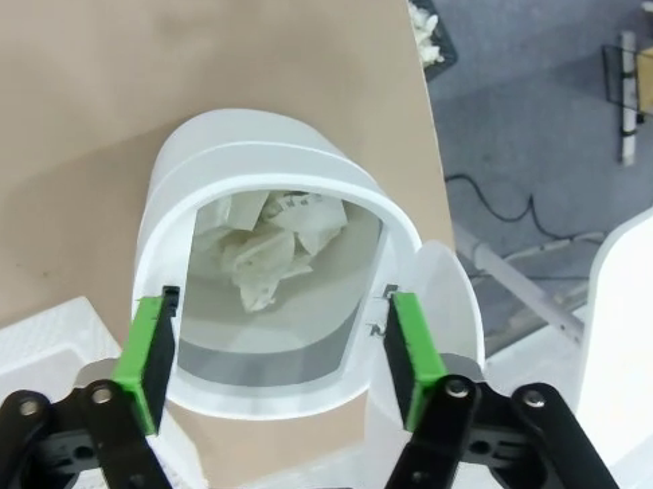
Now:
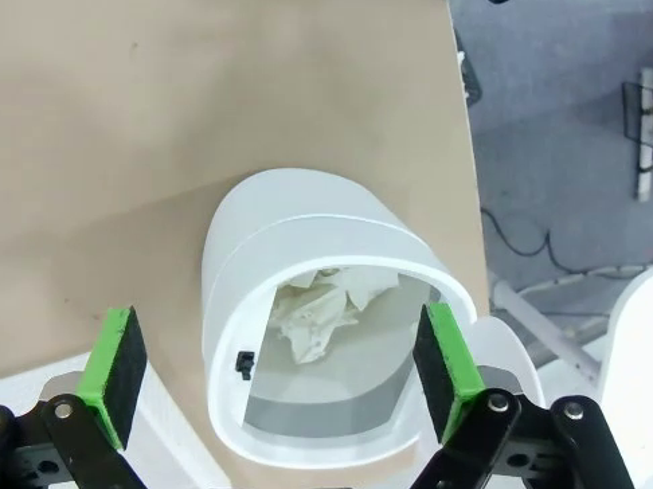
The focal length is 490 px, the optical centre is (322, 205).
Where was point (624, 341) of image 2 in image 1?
[605, 297]
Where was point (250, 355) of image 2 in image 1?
[175, 290]
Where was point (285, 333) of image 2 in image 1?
[234, 281]
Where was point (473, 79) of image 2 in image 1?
[448, 44]
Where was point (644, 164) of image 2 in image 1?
[627, 128]
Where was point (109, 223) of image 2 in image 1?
[53, 175]
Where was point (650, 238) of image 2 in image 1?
[637, 203]
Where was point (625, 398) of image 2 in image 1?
[611, 357]
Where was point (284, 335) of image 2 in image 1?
[233, 283]
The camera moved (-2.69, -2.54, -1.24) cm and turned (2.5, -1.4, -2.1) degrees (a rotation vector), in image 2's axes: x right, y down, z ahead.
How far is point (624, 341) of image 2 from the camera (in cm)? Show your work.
In image 1: (605, 297)
Lens distortion: too large to triangulate
Depth by eye ≈ 50.9 cm
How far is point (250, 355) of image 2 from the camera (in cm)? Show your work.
In image 1: (175, 290)
Lens distortion: small
With the camera's turn undone = (175, 290) rotated by (-2.5, 1.4, 2.1) degrees = (183, 306)
Parallax in x = 183 − 250 = -67 px
Pixels from centre = 183 − 322 = -139 px
Depth = (focal length × move right − pixels from centre × move ahead) ÷ parallax = (490 × (-2.69) − (-139) × (-1.24)) ÷ (-67) = (-1318.1 − 172.36) ÷ (-67) = -1490.46 ÷ (-67) = 22.2 cm
